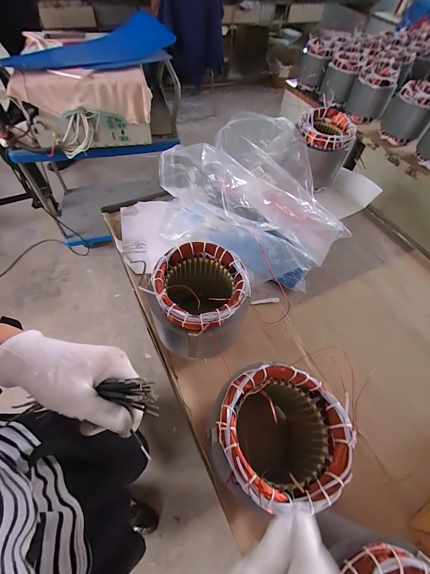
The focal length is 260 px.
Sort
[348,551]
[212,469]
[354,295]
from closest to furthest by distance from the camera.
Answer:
[348,551]
[212,469]
[354,295]

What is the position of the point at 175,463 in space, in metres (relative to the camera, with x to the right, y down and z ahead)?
(-0.164, 0.737, 1.082)

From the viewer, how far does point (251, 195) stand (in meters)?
0.437

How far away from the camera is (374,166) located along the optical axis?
110.0 centimetres

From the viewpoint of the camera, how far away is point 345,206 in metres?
0.747

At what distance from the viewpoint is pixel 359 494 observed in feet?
1.204

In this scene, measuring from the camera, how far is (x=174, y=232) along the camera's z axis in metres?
0.478

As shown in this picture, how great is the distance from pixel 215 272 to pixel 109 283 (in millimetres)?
1292

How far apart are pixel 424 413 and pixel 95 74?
1296 millimetres

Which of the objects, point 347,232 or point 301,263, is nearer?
point 301,263

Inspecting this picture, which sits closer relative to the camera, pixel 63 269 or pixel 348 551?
pixel 348 551

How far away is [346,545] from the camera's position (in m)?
0.243

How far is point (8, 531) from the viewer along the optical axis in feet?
0.643

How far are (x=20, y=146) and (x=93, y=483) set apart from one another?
1.190 meters

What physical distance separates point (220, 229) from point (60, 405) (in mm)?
370

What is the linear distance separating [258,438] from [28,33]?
163.3 cm

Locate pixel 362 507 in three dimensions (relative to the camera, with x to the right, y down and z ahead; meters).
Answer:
(0.203, 0.304, 0.357)

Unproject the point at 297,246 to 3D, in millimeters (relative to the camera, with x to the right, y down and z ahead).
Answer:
(159, -78, 498)

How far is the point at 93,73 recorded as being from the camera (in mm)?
884

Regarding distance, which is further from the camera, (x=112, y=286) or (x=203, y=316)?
(x=112, y=286)

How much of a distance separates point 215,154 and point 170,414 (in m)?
1.080

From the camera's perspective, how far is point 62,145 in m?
1.013

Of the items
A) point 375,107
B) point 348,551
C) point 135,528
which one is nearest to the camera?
point 348,551
